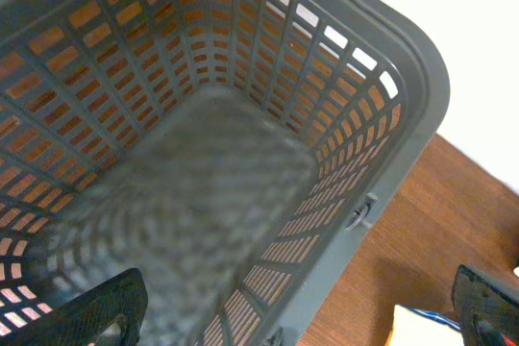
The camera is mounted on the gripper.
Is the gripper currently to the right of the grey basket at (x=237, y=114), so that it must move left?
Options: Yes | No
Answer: Yes
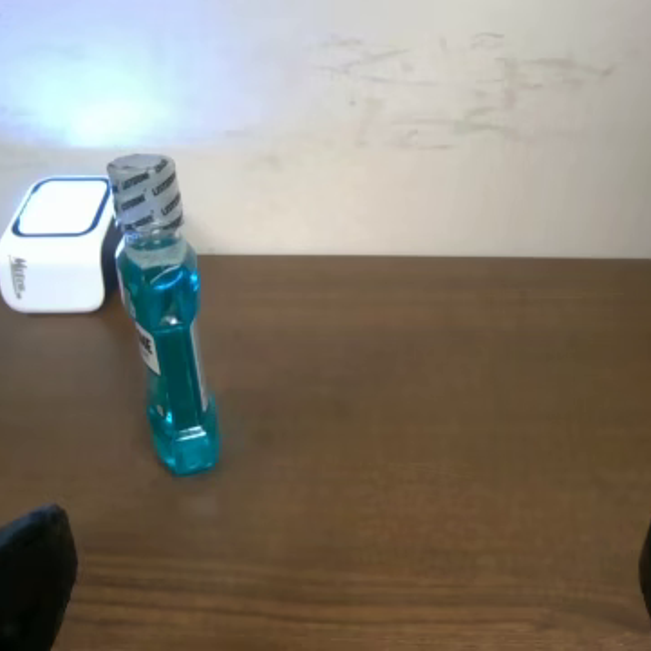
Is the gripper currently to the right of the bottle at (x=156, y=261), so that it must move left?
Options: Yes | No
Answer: Yes
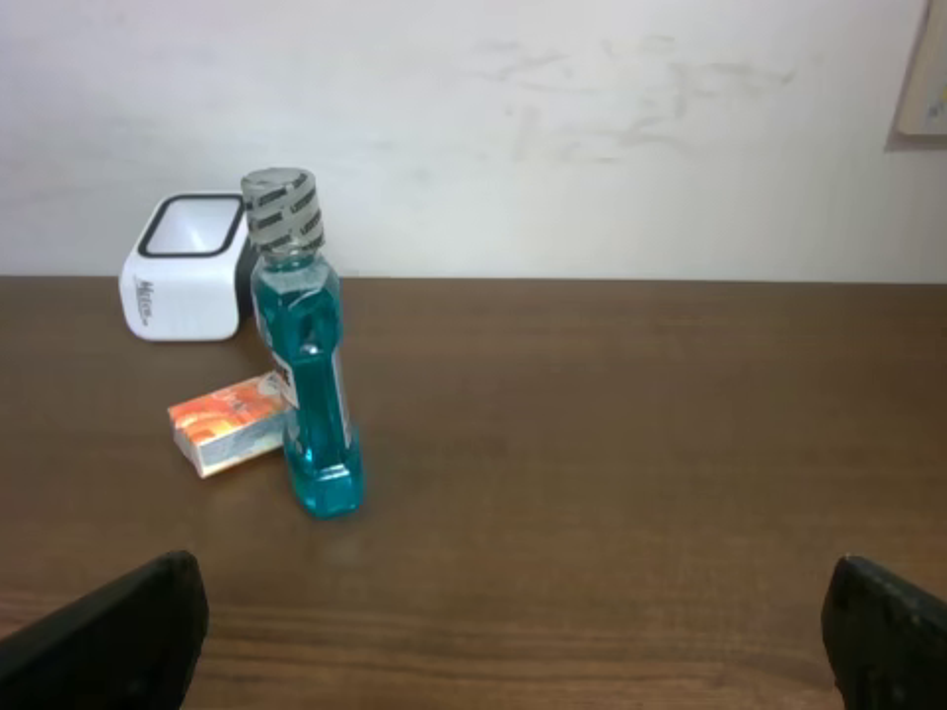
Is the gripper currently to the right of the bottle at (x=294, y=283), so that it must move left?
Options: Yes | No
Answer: Yes
